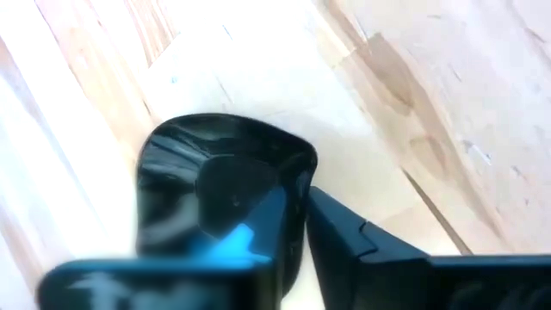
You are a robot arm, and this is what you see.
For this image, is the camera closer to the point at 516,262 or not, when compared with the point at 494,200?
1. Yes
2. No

1.

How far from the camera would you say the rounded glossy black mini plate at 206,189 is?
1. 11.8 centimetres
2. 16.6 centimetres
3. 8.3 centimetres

1.

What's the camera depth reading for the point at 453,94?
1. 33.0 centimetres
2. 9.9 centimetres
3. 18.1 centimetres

2.

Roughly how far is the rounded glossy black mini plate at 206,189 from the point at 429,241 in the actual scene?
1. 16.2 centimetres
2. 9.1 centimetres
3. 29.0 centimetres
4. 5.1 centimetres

2.

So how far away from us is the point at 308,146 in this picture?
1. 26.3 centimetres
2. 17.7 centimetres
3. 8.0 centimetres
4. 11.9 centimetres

4.

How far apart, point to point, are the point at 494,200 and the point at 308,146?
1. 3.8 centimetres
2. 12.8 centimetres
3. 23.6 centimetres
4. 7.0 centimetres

4.

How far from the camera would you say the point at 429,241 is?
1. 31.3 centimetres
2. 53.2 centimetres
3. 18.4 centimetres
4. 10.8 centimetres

4.

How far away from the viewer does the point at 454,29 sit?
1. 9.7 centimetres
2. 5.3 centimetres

1.

